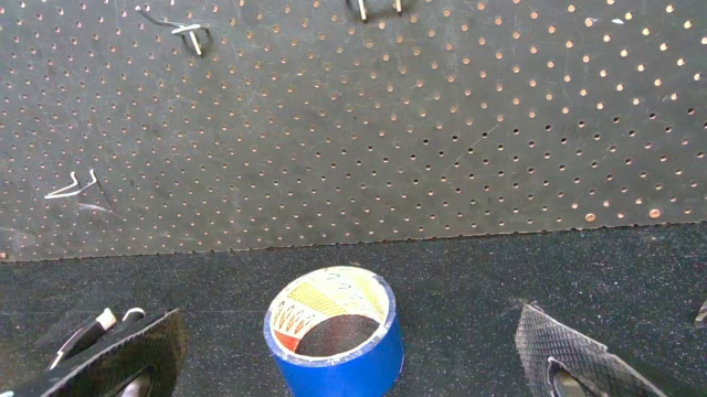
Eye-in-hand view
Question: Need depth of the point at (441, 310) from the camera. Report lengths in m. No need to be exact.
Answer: 0.29

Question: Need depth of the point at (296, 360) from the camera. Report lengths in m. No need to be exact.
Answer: 0.21

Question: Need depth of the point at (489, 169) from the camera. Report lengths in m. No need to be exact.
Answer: 0.33

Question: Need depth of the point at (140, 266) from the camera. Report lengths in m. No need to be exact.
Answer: 0.44

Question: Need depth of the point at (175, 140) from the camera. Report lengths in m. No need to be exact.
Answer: 0.38

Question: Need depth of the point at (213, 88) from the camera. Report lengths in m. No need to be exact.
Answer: 0.34

